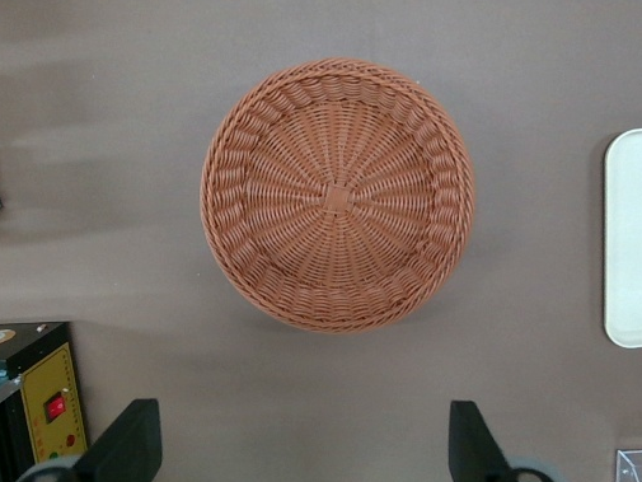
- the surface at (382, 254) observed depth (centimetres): 58.1
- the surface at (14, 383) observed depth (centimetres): 51.7
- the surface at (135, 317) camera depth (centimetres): 62.6
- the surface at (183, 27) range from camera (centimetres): 55.9
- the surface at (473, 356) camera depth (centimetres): 61.2
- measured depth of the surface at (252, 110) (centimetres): 52.4
